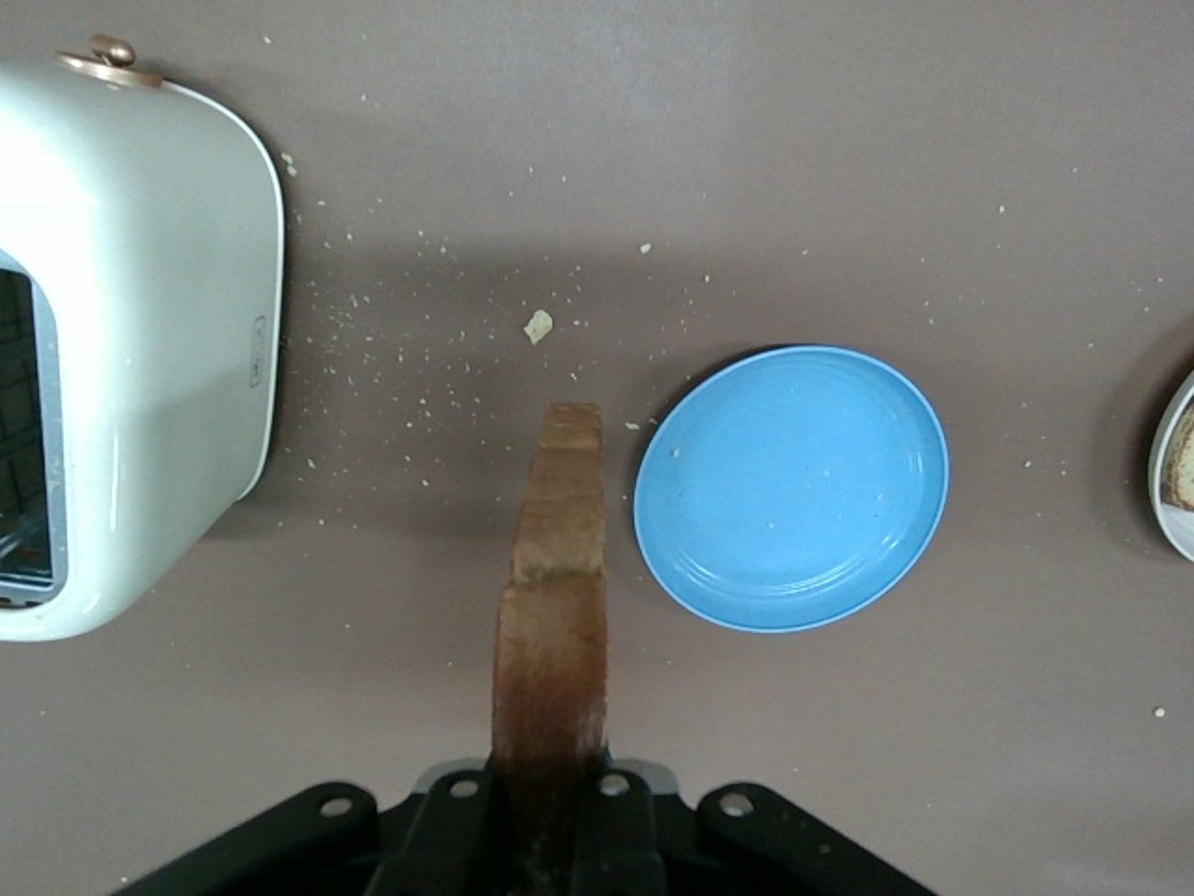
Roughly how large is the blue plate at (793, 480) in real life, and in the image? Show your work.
True span ≈ 19.7 cm
Edges: (679, 601), (903, 377)
Span in pixels = √((903 − 679)² + (601 − 377)²) = 317 px
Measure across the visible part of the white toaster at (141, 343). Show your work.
True span ≈ 23.0 cm
Edges: (141, 71), (141, 594)
Span in pixels = 594 − 71 = 523 px
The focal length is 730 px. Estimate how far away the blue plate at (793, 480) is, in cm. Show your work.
Distance = focal length × true span ÷ span in pixels = 730 × 19.7 ÷ 317 = 45.4 cm
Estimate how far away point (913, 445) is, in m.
0.451
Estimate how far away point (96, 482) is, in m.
0.269
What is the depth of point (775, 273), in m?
0.416
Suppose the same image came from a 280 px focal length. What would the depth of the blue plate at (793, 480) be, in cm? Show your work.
Distance = focal length × true span ÷ span in pixels = 280 × 19.7 ÷ 317 = 17.4 cm
